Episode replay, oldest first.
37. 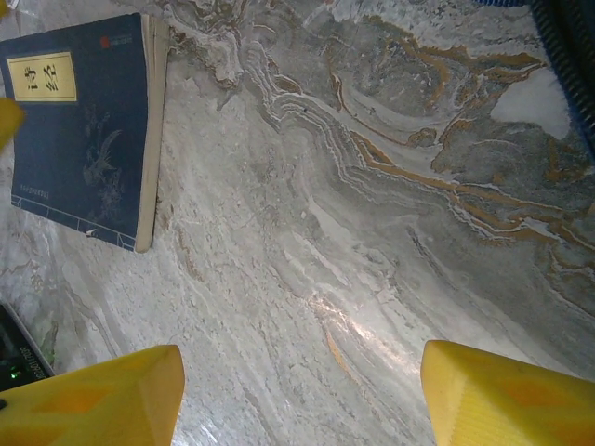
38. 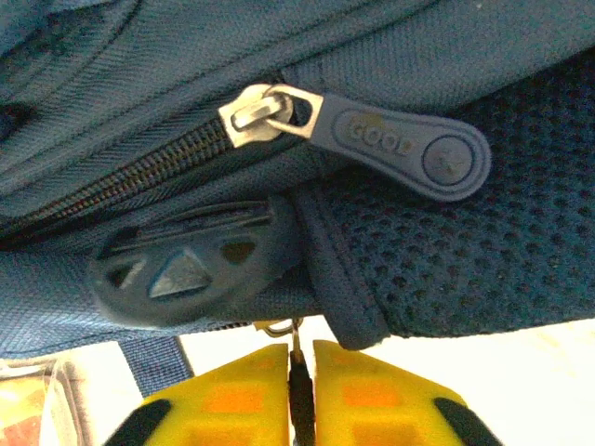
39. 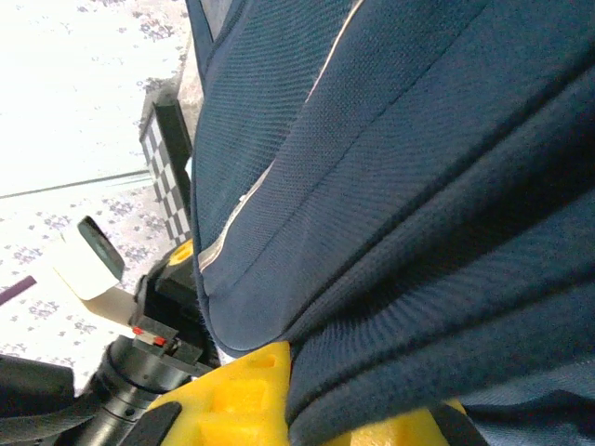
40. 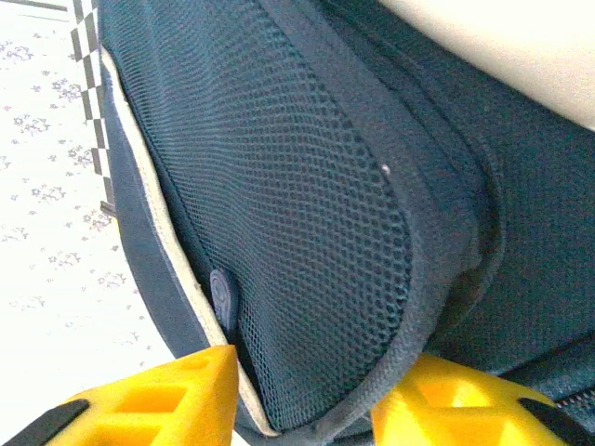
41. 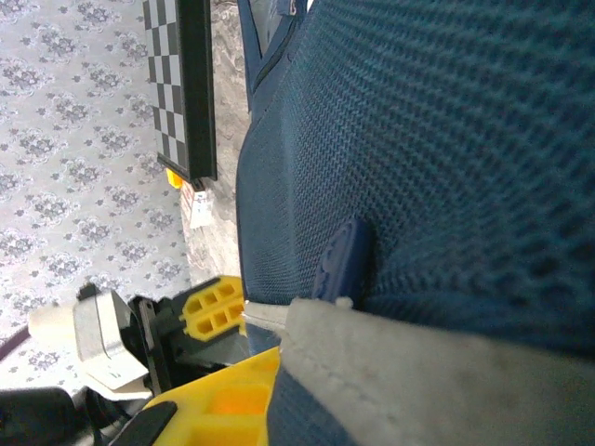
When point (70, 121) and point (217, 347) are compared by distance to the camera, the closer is point (217, 347).
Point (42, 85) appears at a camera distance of 63.1 cm.
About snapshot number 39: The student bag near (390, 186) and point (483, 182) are 2.0 cm apart.
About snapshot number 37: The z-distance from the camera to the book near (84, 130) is 23.7 cm.
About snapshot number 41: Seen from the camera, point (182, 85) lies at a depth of 49.7 cm.
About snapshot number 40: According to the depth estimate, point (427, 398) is 7.2 cm from the camera.
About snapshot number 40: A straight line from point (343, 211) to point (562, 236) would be 4.4 cm long.
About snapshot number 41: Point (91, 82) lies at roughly 66.9 cm from the camera.
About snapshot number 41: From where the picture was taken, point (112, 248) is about 72.9 cm away.
